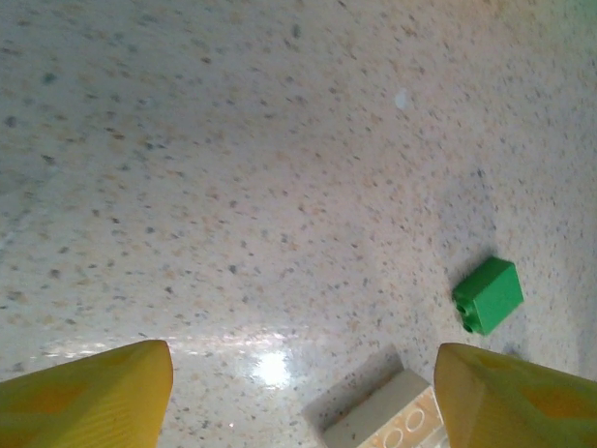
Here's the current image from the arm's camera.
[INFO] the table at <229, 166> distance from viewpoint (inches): 6.2
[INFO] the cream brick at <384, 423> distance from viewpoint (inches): 7.6
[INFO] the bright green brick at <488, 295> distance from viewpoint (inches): 8.8
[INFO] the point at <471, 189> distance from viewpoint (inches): 8.8
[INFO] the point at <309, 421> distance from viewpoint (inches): 7.8
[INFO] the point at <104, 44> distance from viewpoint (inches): 5.1
